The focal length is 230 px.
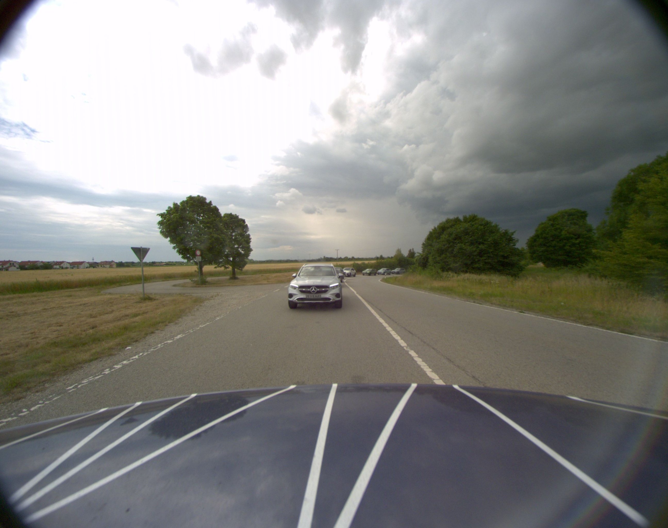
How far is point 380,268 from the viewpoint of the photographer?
68756 mm

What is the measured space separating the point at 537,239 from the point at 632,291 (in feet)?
127

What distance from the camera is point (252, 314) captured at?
26.6 ft

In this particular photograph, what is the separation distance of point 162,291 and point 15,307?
21.6ft

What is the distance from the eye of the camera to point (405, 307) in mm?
9184

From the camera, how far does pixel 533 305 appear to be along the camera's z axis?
31.0 feet

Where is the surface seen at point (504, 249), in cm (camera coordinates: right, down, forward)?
(1653, -162, 2296)

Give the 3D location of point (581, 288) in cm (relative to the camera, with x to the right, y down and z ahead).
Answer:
(1113, 99, 1063)

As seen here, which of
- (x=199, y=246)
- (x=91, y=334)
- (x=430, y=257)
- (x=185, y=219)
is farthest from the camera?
(x=430, y=257)

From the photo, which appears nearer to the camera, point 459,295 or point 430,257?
point 459,295

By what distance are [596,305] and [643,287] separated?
2.22 m

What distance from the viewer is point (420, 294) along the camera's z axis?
13881mm

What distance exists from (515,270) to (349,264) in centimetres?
4916

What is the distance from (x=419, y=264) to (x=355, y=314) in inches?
1110

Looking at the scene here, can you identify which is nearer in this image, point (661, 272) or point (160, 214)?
point (661, 272)

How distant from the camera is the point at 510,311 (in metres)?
8.52

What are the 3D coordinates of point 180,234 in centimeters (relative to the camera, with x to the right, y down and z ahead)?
(-1360, -279, 2058)

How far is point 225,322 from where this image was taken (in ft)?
23.1

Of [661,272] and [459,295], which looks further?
[459,295]

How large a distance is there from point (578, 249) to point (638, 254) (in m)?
40.9

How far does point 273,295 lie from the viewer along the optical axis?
1323cm

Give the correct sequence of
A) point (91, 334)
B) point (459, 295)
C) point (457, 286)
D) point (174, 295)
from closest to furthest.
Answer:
point (91, 334), point (459, 295), point (174, 295), point (457, 286)

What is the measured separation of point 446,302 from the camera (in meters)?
10.6
